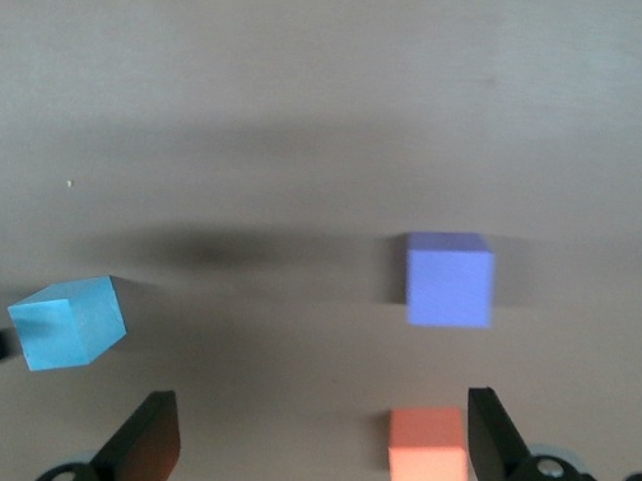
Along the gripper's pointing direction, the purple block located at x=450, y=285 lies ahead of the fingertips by 200 mm.
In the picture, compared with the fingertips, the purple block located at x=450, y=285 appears higher.
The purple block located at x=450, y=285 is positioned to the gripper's right.
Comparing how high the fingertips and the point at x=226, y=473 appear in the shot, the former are higher.
